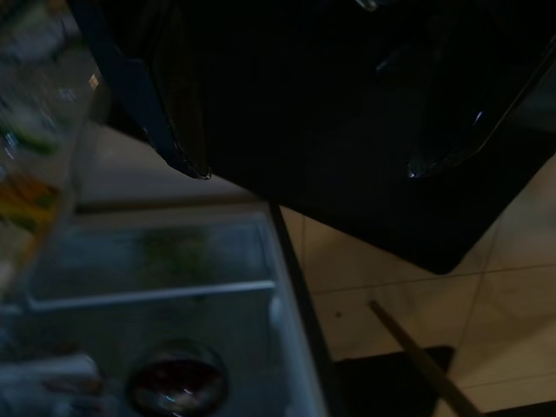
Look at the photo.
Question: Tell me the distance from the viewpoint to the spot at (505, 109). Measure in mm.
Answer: Maybe 75 mm.

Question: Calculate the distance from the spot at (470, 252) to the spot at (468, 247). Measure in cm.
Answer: Looks like 4.5 cm.

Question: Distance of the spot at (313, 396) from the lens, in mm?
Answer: Estimated at 400 mm.

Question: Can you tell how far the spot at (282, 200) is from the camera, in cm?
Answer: It's 86.1 cm away.

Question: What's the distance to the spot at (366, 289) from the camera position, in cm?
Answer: 102.8 cm from the camera.

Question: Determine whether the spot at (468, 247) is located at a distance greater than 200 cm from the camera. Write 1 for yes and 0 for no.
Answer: 0

